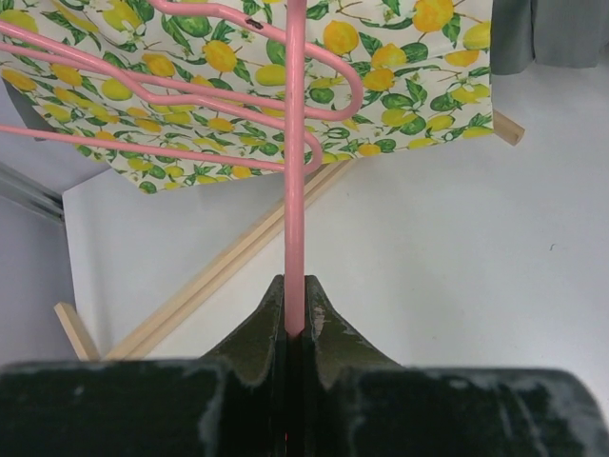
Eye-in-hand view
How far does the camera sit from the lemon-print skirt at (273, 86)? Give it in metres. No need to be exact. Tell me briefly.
Estimated at 0.28 m.
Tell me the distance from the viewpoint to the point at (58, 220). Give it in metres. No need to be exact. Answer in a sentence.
That's 0.67 m.
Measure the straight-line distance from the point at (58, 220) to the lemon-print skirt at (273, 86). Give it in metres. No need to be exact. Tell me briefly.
Somewhere around 0.56 m.
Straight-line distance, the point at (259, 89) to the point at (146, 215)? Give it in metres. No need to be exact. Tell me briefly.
approx 0.39 m
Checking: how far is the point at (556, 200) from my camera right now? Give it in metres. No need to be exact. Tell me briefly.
0.48 m from the camera.
